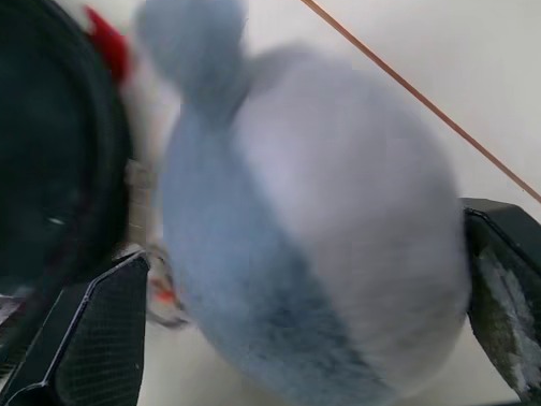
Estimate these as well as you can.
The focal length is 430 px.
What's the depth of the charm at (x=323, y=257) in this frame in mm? Looks like 71 mm.
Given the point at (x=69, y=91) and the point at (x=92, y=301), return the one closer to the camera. The point at (x=92, y=301) is closer to the camera.
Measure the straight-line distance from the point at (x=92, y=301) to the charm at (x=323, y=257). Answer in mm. approx 41 mm
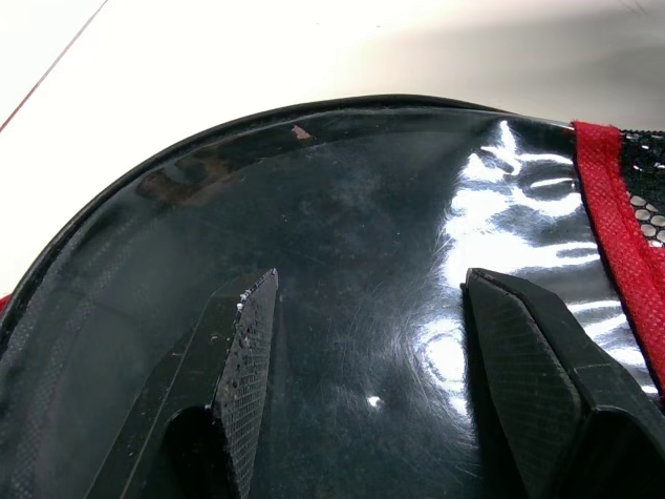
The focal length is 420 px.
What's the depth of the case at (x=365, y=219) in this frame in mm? Looks like 123 mm.
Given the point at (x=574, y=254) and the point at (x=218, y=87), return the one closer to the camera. The point at (x=574, y=254) is closer to the camera.
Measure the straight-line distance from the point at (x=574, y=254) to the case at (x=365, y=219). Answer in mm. approx 57 mm
